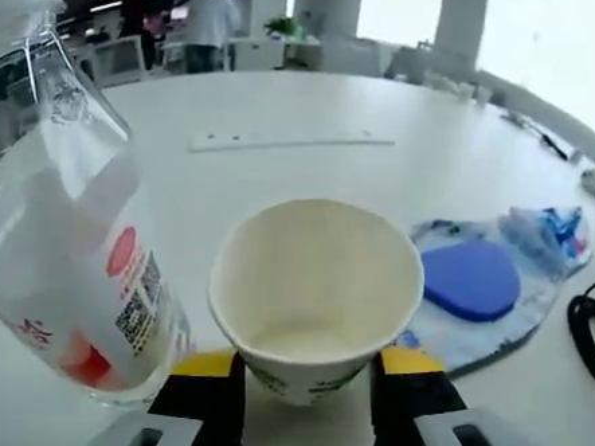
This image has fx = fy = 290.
When you look at this picture and think about how far things are from the camera, which would you say is nearer, the point at (352, 433) or the point at (286, 102)?
The point at (352, 433) is closer to the camera.
Which has the lower depth value, the point at (194, 340) or the point at (253, 136)?
Should be the point at (194, 340).
In this picture, how far from the camera is the point at (396, 194), in cm?
Around 28.7 cm.
the point at (208, 364) vs the point at (223, 3), which is further away
The point at (223, 3) is the more distant one.
I need the actual distance from the point at (223, 3) to the point at (286, 102), not the on-screen one. Use cm.
Approximately 216.1 cm.
Compute the norm of the vector from the point at (208, 364) to the point at (396, 194). Use cm.
Best guess: 25.4 cm.
